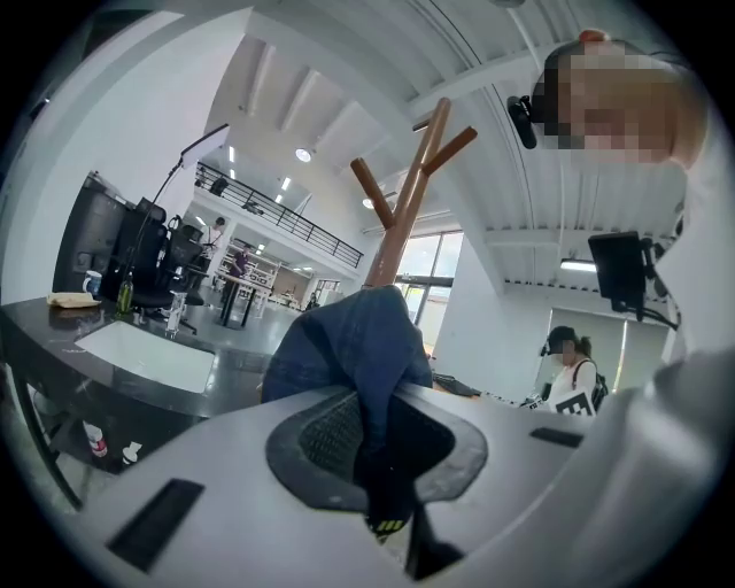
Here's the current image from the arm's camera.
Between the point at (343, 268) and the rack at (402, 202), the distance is 6.42 meters.
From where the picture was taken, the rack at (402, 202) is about 0.22 meters away.
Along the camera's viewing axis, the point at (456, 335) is 3.85 meters out.
